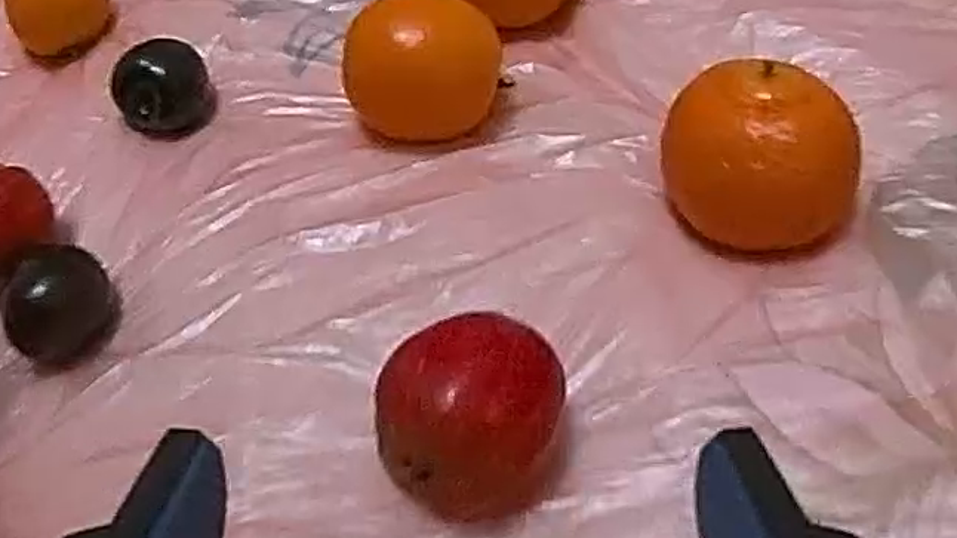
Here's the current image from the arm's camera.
<question>If the red apple tows the orange at pixel [760, 154] behind it, which way is the pair heading in the image, left or right? Return JSON.</question>
<answer>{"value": "left"}</answer>
<question>Which way would a fan aimed from the orange at pixel [760, 154] at the red apple push the air, right or left as seen by the camera? Return JSON.</question>
<answer>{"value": "left"}</answer>
<question>If the image were displayed upside down on a monitor, which of the orange at pixel [760, 154] or the red apple would a viewer see further up the screen? Return JSON.</question>
<answer>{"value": "the red apple"}</answer>
